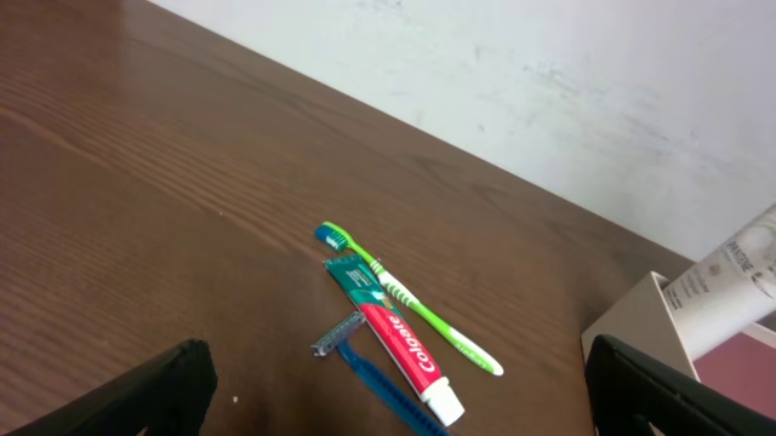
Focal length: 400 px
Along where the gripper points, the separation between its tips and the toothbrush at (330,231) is 8.8 in.
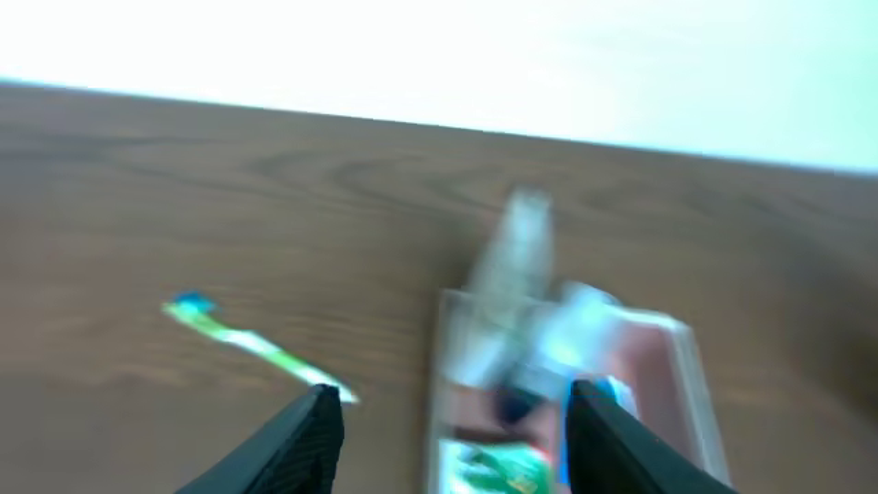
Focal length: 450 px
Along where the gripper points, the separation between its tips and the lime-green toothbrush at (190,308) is 10.7 in.
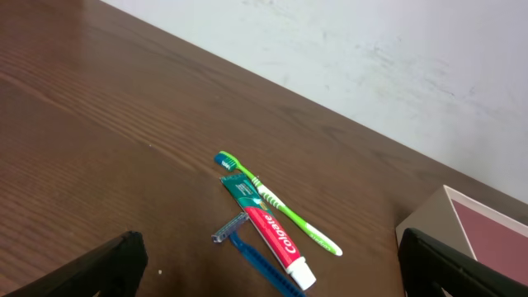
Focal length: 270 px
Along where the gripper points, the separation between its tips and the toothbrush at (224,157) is 8.8 in.
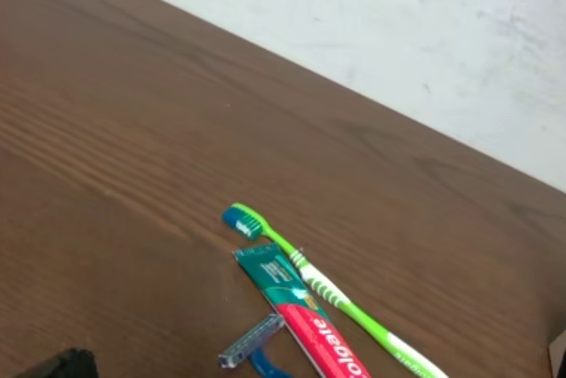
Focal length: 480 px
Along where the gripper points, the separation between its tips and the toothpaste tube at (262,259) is 7.5 in.
